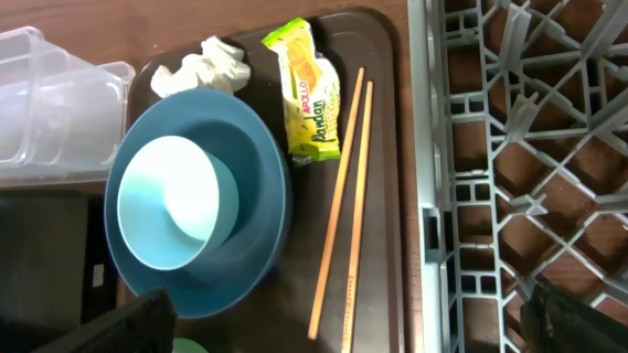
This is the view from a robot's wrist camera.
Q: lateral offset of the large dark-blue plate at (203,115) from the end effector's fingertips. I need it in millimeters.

left 136

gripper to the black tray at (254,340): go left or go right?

left

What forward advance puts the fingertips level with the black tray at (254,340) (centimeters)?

16.9

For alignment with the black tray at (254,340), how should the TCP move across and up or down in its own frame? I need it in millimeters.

left 84 / down 196

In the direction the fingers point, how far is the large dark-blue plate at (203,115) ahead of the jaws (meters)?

0.267

